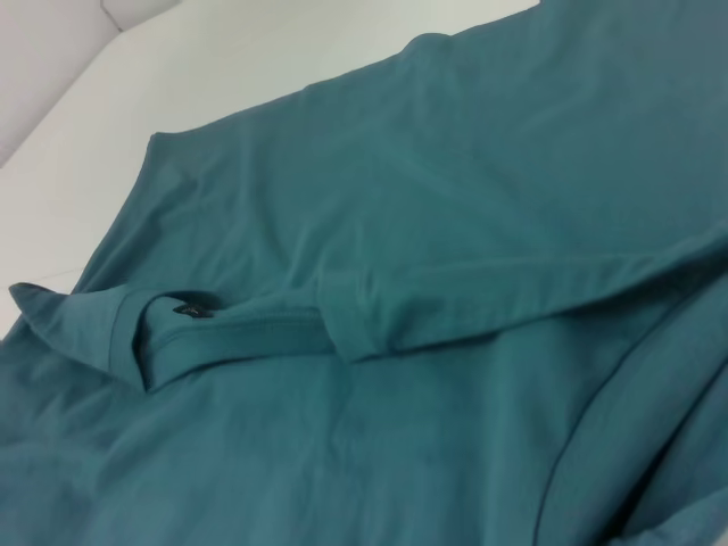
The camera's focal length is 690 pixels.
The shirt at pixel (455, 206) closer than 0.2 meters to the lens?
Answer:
no
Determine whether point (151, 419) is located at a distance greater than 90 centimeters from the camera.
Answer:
no
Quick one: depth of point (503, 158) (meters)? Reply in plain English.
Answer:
The z-distance from the camera to point (503, 158) is 0.403 meters.
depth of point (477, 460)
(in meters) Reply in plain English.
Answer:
Point (477, 460) sits 0.271 meters from the camera.
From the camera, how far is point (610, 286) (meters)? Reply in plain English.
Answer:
Point (610, 286) lies at roughly 0.296 meters from the camera.
